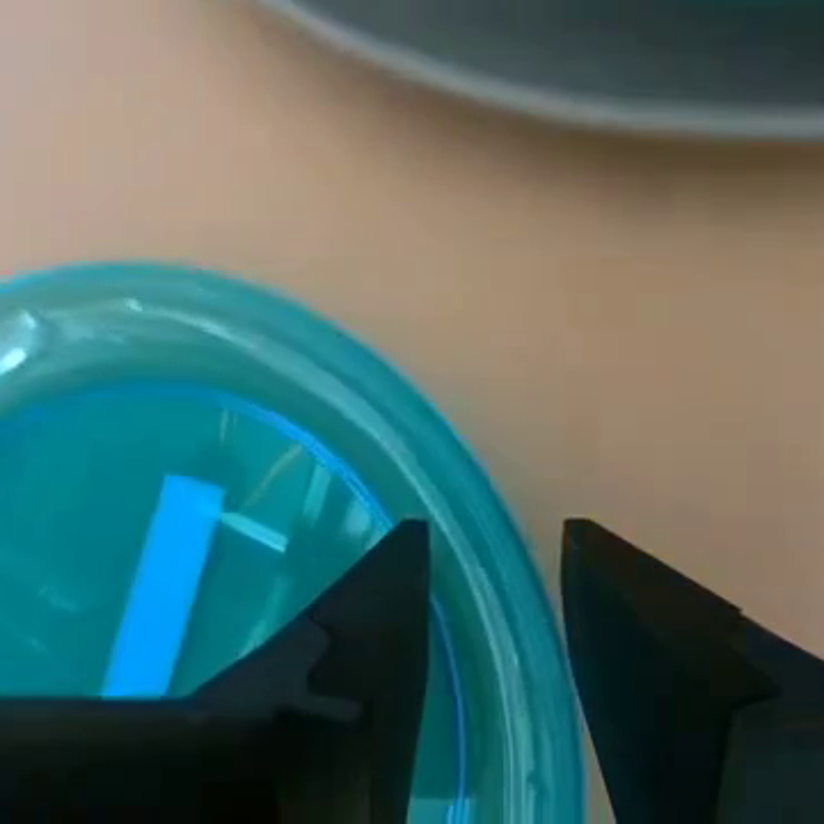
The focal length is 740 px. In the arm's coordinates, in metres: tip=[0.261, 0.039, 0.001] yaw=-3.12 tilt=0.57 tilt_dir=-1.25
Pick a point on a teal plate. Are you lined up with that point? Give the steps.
Teal plate: at (97, 571)
Spot straight below the gripper: (497, 549)
Error right in the image: about -0.069 m
Error up in the image: about -0.003 m
Image right, in the arm's axes = (cos(yaw), sin(yaw)) = (cos(-3.12), sin(-3.12)) = (-1.000, -0.022)
Image up, in the arm's axes = (-sin(yaw), cos(yaw)) = (0.022, -1.000)
Move = error right * image right + error up * image up = -0.069 * (-1.000, -0.022) + (-0.003) * (0.022, -1.000) = (0.069, 0.005) m
Goal = tip + move = (0.261, 0.039) + (0.069, 0.005) = (0.330, 0.044) m
Length of the move = sqrt(0.069^2 + 0.005^2) = 0.069 m
Lined up (within 0.02 m)? 0.069 >= 0.02, so no
